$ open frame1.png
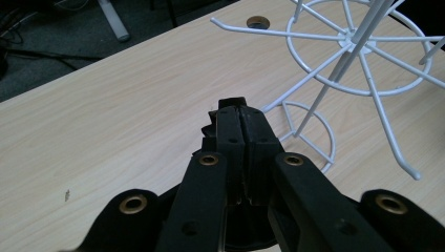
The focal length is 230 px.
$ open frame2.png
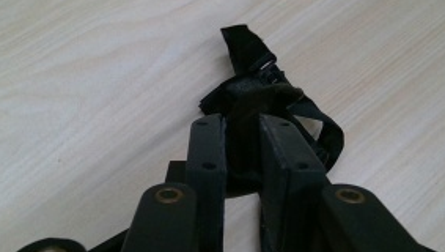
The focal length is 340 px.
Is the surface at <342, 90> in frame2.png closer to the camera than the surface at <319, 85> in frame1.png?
Yes.

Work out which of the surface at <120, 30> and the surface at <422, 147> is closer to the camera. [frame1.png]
The surface at <422, 147>.

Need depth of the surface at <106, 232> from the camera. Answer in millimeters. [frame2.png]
162 mm.

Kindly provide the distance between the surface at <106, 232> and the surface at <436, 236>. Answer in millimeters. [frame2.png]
177 mm.

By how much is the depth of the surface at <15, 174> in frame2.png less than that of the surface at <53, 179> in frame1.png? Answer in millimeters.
162 mm.

